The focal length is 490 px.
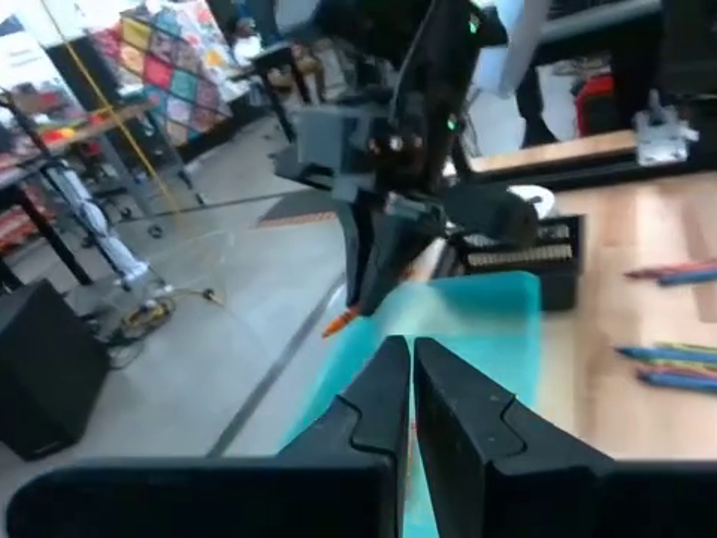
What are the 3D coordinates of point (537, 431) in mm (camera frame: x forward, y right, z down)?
(64, 24, 22)

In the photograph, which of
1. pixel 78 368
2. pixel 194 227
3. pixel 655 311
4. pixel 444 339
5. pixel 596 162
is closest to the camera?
pixel 655 311

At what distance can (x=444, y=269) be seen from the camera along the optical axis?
1.832 feet

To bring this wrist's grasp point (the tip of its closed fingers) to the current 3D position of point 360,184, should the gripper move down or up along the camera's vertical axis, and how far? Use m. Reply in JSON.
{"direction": "up", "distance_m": 0.072}

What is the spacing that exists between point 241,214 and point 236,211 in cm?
10.9

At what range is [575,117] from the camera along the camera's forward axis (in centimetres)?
273.3

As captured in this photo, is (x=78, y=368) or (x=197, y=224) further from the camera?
(x=197, y=224)

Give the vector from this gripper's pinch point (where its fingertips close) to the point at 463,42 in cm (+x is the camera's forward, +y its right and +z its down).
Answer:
(18.8, 5.3, -15.9)

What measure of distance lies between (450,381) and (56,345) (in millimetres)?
2615

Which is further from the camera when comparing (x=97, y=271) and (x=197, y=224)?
(x=197, y=224)

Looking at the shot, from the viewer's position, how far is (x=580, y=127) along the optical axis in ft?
8.466

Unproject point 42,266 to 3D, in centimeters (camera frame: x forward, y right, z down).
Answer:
(408.0, -265.5, -1.8)

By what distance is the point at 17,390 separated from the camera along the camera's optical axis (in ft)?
6.456

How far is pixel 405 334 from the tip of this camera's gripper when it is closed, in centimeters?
43.3

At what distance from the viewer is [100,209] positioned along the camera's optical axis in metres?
3.287

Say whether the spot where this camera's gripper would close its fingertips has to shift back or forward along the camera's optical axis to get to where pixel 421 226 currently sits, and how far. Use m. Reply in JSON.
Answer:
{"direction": "forward", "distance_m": 0.194}

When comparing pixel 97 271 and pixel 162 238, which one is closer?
pixel 97 271

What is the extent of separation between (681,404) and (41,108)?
17.252ft

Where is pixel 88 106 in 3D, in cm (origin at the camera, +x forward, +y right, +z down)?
(424.4, -235.3, -141.3)

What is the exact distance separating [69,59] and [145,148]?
99.2 cm

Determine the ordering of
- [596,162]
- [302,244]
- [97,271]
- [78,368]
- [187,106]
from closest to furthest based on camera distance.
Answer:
[596,162] < [78,368] < [302,244] < [97,271] < [187,106]

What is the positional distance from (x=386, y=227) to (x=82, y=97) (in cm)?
484.5

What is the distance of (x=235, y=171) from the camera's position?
16.794 feet

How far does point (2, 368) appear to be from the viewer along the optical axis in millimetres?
1909

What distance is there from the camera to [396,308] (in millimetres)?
528

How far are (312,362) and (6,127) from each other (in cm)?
241.2

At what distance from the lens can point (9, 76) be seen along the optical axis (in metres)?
4.165
